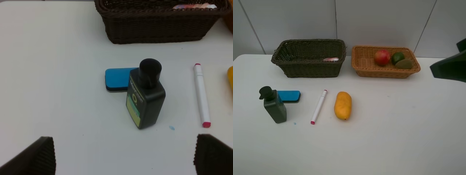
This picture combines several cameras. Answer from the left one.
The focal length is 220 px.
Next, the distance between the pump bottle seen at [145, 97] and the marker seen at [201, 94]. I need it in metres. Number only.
0.167
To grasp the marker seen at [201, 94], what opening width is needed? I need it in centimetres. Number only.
1.7
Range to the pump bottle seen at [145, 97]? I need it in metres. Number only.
0.323
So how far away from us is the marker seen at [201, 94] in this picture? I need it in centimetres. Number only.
43.7
